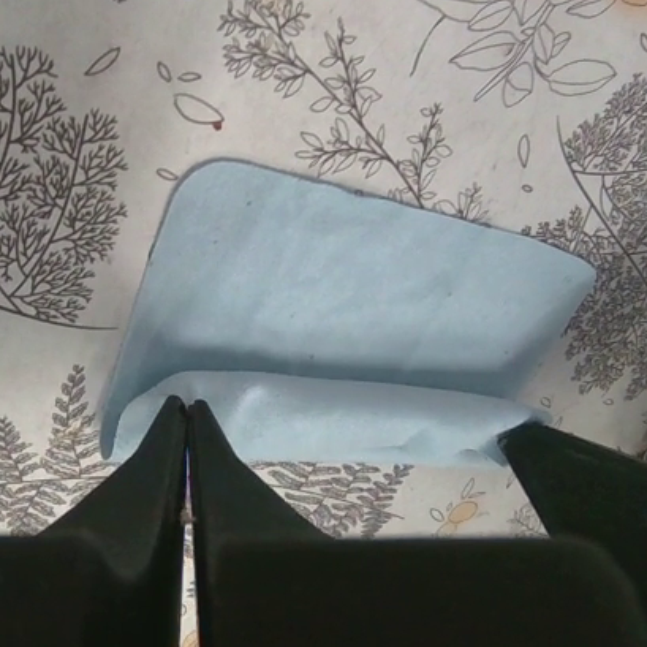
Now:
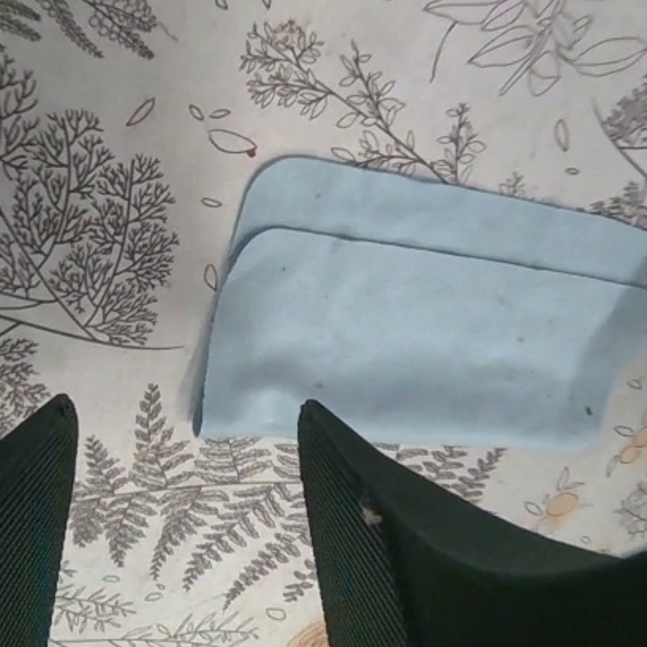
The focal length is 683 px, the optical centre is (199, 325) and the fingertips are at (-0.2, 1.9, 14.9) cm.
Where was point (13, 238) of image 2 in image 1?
out of view
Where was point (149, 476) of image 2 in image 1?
[62, 464]
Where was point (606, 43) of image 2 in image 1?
[579, 63]
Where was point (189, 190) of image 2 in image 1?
[144, 158]
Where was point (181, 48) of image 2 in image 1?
out of view
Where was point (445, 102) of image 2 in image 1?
[421, 99]
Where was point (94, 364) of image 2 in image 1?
[15, 339]
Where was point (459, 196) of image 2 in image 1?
[395, 212]
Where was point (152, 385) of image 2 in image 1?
[78, 367]
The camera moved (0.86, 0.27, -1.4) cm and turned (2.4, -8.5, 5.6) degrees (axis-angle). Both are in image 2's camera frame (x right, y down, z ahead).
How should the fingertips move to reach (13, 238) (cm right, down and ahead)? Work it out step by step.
In image 1: out of view, so can't triangulate
Depth by eye ≈ 14.4 cm
Right of the camera = (x - centre x) × depth / focal length = (13 - 199) × 14.4 / 683 = -3.9 cm
Down from the camera = (y - centre y) × depth / focal length = (238 - 325) × 14.4 / 683 = -1.8 cm
From the fingertips = (right, down, depth) - fingertips = (-3.9, -1.8, 14.4) - (-0.2, 1.9, 14.9) = (-3.7, -3.7, -0.5) cm
Is that point where the fingertips would close? no
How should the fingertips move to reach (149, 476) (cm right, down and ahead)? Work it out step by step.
In image 1: (62, 464)
Lens distortion: small
With the camera's turn undone = (62, 464) rotated by (-2.4, 8.5, -5.6) degrees = (180, 499)
Parallax in x = 180 - 149 = 31 px
Pixels from centre = 180 - 199 = -19 px
Depth = (focal length × move right - pixels from centre × move ahead) / parallax = (683 × 0.86 - (-19) × (-1.4)) / 31 = (587.38 - 26.6) / 31 = 560.78 / 31 = 18.1 cm
Right of the camera = (x - centre x) × depth / focal length = (149 - 199) × 18.1 / 683 = -1.3 cm
Down from the camera = (y - centre y) × depth / focal length = (476 - 325) × 18.1 / 683 = 4.0 cm
From the fingertips = (right, down, depth) - fingertips = (-1.3, 4.0, 18.1) - (-0.2, 1.9, 14.9) = (-1.1, 2.1, 3.2) cm
Is that point where the fingertips would close? no
